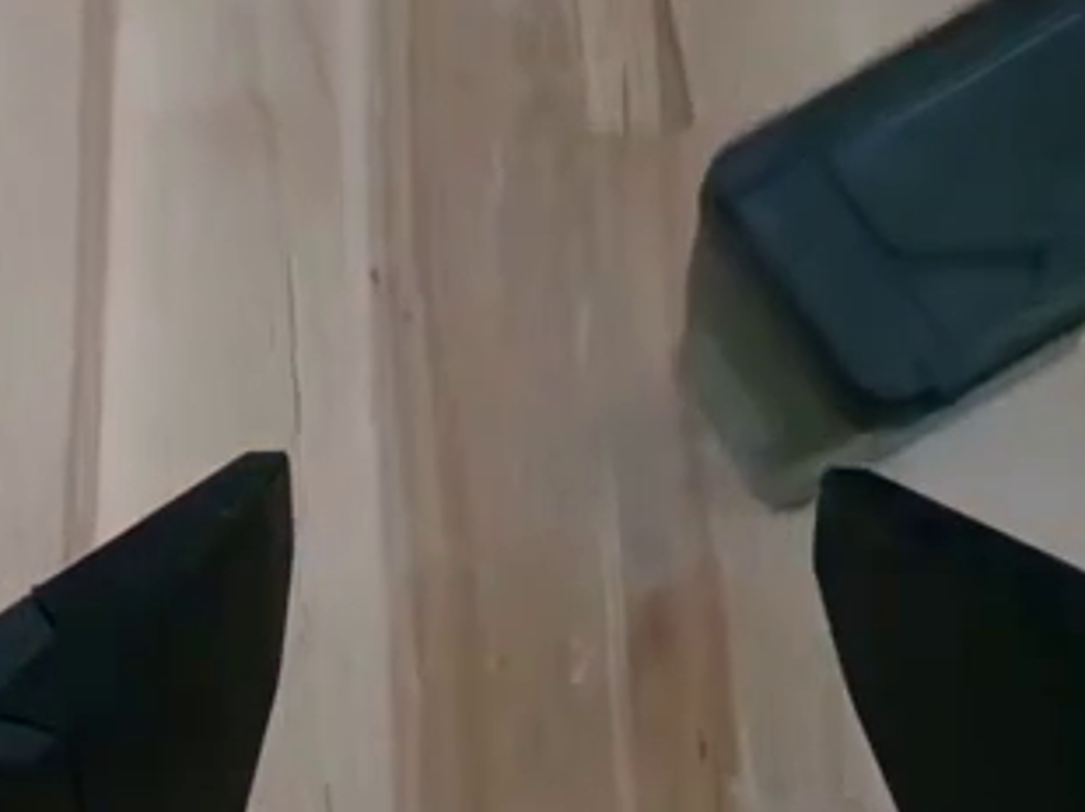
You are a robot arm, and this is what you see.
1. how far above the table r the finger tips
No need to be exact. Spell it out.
three inches
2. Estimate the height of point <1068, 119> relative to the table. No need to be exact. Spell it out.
three inches
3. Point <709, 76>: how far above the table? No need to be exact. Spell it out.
zero inches
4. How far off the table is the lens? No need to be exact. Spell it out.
seven inches
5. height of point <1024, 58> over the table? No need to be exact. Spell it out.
three inches
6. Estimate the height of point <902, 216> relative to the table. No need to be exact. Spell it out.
three inches
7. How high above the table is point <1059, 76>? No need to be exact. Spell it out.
three inches
